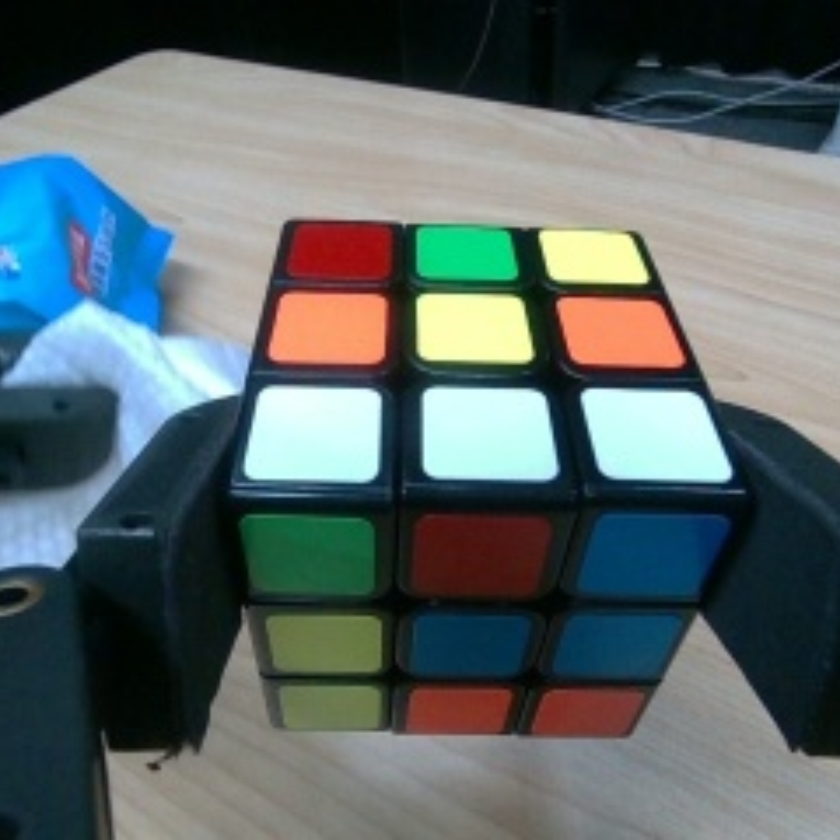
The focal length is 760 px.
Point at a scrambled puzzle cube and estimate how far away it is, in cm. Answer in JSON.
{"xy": [488, 495], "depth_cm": 7.5}
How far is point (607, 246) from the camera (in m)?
0.104
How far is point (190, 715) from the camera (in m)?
0.072
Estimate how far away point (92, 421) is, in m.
0.142
